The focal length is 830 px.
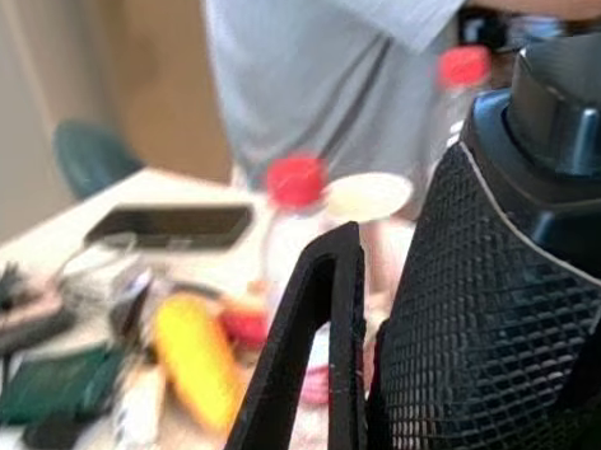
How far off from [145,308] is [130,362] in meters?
0.077

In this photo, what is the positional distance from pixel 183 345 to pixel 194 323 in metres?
0.022

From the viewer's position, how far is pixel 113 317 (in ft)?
2.304

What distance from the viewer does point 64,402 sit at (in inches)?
24.25

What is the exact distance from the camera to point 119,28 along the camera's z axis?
2364 mm

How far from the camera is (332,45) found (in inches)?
38.55

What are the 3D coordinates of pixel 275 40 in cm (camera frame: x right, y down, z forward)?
(-2.7, -21.7, 100.3)

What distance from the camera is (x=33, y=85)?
2.086 metres

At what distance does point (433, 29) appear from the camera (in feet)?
2.925

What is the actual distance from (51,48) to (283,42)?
1.403 m

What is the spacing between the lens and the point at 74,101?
2310 millimetres

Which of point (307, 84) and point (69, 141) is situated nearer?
point (307, 84)

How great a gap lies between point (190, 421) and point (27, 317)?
22.0cm

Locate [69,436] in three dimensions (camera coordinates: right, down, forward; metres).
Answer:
(-0.166, 0.154, 0.596)

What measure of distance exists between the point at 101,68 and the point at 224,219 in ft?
5.278

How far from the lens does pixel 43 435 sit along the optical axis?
585 millimetres

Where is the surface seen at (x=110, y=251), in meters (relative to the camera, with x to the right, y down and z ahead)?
(-0.180, 0.027, 0.803)

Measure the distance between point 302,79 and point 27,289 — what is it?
0.411 m

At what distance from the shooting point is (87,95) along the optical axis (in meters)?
2.350
